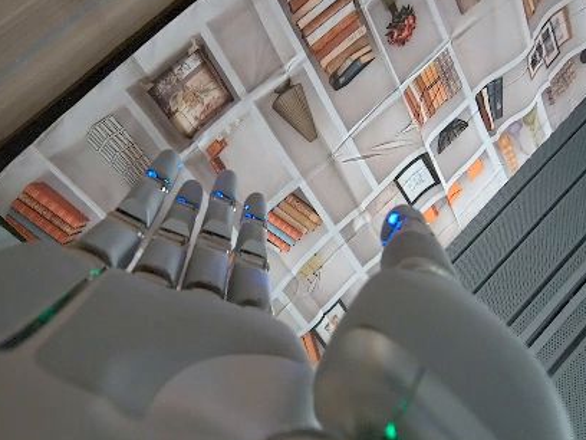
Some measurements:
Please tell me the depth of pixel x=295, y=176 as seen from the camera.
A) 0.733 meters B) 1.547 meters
A
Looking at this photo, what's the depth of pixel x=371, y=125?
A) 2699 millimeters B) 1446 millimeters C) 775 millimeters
C
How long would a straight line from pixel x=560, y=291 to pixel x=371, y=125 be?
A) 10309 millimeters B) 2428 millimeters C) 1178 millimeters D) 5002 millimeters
C
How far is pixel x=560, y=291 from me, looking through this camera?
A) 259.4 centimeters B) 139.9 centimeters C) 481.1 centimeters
B
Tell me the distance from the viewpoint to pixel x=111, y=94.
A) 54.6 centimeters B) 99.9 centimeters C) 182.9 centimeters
A
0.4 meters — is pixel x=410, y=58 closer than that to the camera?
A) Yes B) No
B
